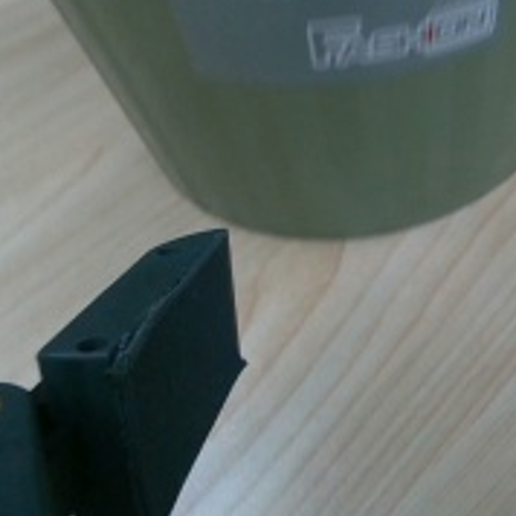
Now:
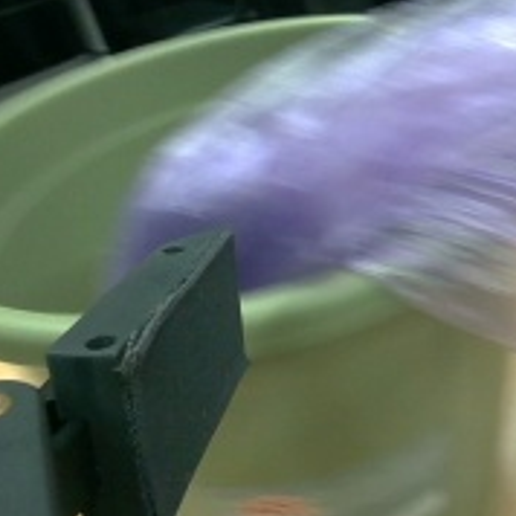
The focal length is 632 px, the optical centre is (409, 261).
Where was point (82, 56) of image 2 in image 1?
out of view
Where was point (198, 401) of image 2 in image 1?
on the gripper
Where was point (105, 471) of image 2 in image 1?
on the gripper
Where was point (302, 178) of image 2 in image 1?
out of view
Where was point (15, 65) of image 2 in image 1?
out of view
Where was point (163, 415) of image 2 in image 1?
on the gripper
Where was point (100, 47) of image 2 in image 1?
out of view
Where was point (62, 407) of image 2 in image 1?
on the gripper
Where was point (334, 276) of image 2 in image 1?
out of view
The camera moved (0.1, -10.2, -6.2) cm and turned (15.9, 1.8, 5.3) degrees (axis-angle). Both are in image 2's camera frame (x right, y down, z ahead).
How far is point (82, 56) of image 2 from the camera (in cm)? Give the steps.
In image 1: out of view, so can't triangulate
Depth ≈ 199.9 cm
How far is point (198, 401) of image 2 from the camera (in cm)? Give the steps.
In image 1: it moves with the camera, so can't triangulate
Depth ≈ 8.3 cm
